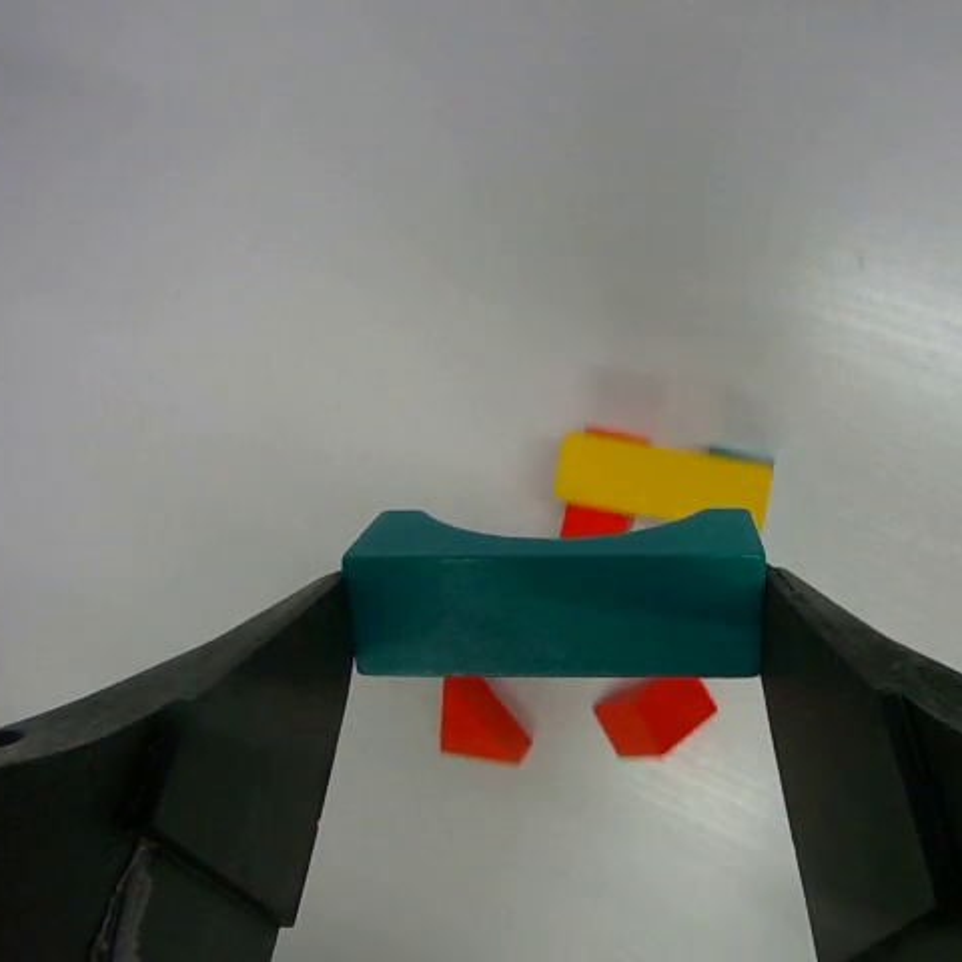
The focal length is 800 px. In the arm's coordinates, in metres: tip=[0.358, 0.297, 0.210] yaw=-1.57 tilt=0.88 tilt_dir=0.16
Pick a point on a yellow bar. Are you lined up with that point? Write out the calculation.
Yellow bar: pixel (618, 475)
Spot straight below the gripper: (557, 589)
Gap right in the picture ≈ -0.008 m (as if seen from straight overhead; perspective puts the point's pixel right of the landing spot)
Gap up in the picture ≈ 0.022 m
Picture right, in the arm's axes = (cos(yaw), sin(yaw)) = (cos(-1.57), sin(-1.57)) = (0.001, -1.000)
Picture up, in the arm's axes = (-sin(yaw), cos(yaw)) = (1.000, 0.001)
Move = gap right * picture right + gap up * picture up = -0.008 * (0.001, -1.000) + 0.022 * (1.000, 0.001) = (0.022, 0.008) m
New position = tip + move = (0.358, 0.297) + (0.022, 0.008) = (0.380, 0.305) m
Distance to move = sqrt(0.022^2 + 0.008^2) = 0.023 m
Lined up (within 0.02 m)? 0.023 >= 0.02, so no
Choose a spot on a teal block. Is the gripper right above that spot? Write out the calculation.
Teal block: pixel (654, 602)
Spot straight below the gripper: (557, 589)
Gap right in the picture ≈ 0.018 m
Gap up in the picture ≈ -0.002 m
Picture right, in the arm's axes = (cos(yaw), sin(yaw)) = (cos(-1.57), sin(-1.57)) = (0.001, -1.000)
Picture up, in the arm's axes = (-sin(yaw), cos(yaw)) = (1.000, 0.001)
Move = gap right * picture right + gap up * picture up = 0.018 * (0.001, -1.000) + (-0.002) * (1.000, 0.001) = (-0.002, -0.018) m
New position = tip + move = (0.358, 0.297) + (-0.002, -0.018) = (0.356, 0.279) m
Distance to move = sqrt((-0.002)^2 + (-0.018)^2) = 0.018 m
Lined up (within 0.02 m)? 0.018 < 0.02, so yes
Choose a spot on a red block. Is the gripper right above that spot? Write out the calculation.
Red block: pixel (650, 716)
Spot straight below the gripper: (557, 589)
Gap right in the picture ≈ -0.002 m
Gap up in the picture ≈ -0.072 m
Picture right, in the arm's axes = (cos(yaw), sin(yaw)) = (cos(-1.57), sin(-1.57)) = (0.001, -1.000)
Picture up, in the arm's axes = (-sin(yaw), cos(yaw)) = (1.000, 0.001)
Move = gap right * picture right + gap up * picture up = -0.002 * (0.001, -1.000) + (-0.072) * (1.000, 0.001) = (-0.072, 0.002) m
New position = tip + move = (0.358, 0.297) + (-0.072, 0.002) = (0.286, 0.299) m
Distance to move = sqrt((-0.072)^2 + 0.002^2) = 0.072 m
Lined up (within 0.02 m)? 0.072 >= 0.02, so no
